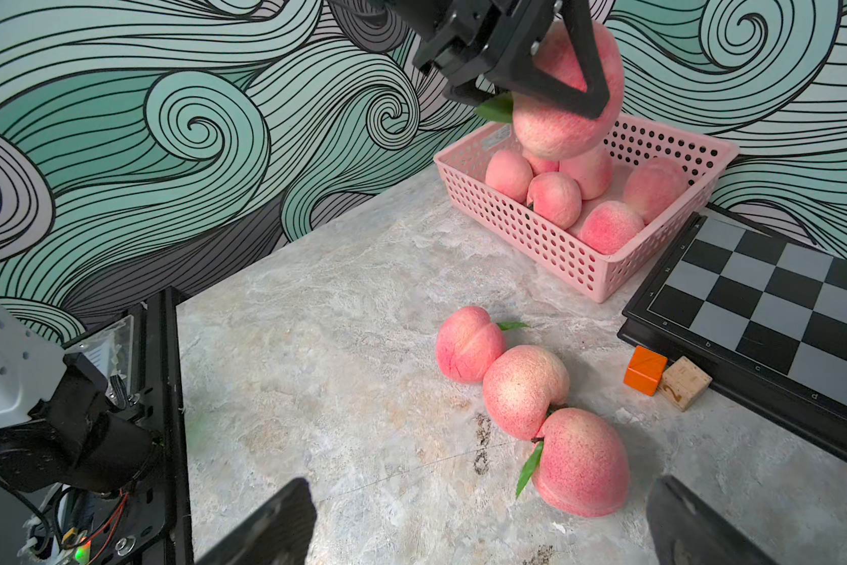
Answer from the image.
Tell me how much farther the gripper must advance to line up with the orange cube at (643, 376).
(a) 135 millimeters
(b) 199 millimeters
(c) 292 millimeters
b

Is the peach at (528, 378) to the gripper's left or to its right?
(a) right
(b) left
a

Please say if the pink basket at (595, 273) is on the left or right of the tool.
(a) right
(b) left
a

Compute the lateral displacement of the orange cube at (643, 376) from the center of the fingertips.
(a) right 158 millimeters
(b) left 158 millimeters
a

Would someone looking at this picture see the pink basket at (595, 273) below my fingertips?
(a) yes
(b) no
b

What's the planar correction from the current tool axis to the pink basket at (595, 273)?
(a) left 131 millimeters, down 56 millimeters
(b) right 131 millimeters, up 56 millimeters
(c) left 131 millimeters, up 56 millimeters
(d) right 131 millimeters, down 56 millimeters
d

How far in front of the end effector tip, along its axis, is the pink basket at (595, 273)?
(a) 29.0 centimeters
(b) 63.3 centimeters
a

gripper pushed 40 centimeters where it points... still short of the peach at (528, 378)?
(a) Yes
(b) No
b

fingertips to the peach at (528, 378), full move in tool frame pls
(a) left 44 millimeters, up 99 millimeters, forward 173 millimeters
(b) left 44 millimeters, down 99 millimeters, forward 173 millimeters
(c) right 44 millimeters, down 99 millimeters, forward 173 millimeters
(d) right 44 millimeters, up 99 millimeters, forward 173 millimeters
c

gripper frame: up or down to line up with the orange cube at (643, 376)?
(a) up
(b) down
b

